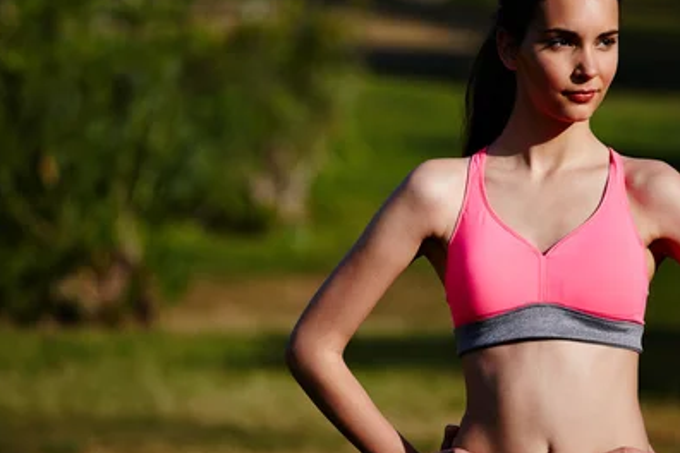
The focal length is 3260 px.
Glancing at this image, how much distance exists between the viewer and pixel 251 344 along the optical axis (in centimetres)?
2265

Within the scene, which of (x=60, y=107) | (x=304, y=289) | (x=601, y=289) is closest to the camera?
(x=601, y=289)

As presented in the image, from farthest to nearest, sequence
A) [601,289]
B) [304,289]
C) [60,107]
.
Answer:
[304,289]
[60,107]
[601,289]

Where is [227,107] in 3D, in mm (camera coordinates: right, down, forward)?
(-1058, -1123, 30642)

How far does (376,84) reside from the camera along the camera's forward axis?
64.8 m

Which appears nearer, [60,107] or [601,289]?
[601,289]

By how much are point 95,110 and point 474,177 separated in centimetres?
1818

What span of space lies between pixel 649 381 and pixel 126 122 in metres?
5.21

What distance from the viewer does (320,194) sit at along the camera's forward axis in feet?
126

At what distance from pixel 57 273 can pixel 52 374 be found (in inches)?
140

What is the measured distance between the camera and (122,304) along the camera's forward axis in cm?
2409

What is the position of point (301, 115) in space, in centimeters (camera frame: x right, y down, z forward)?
(-40, -115, 3385)

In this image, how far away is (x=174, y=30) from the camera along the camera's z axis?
2489cm

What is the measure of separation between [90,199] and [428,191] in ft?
59.5

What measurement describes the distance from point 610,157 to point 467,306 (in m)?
0.41

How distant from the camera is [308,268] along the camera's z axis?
30.9m

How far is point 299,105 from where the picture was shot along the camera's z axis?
34.0m

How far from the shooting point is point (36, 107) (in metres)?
23.6

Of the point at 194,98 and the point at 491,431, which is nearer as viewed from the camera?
the point at 491,431

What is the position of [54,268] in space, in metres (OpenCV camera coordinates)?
(-2.09, 0.31, 23.81)

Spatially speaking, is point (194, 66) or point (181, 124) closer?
point (181, 124)

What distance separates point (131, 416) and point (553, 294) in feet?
42.2

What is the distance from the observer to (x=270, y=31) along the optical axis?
34275mm
